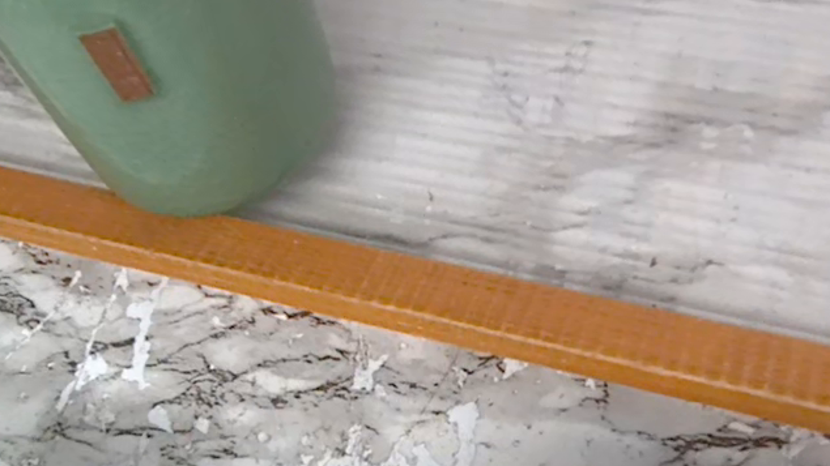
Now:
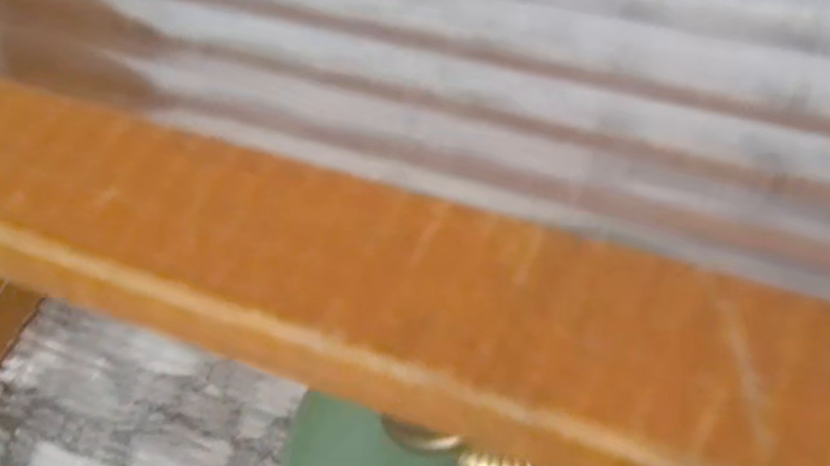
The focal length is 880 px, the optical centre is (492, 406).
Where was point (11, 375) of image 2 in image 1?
out of view
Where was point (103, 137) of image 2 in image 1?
out of view
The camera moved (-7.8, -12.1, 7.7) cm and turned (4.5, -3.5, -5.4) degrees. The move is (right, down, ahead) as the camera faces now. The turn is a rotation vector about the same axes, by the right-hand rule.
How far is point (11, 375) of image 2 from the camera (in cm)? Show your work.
Match in image 1: out of view, so can't triangulate
Estimated depth ~ 28.6 cm
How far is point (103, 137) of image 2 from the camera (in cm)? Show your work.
Match in image 1: out of view, so can't triangulate
Estimated depth ~ 9.8 cm
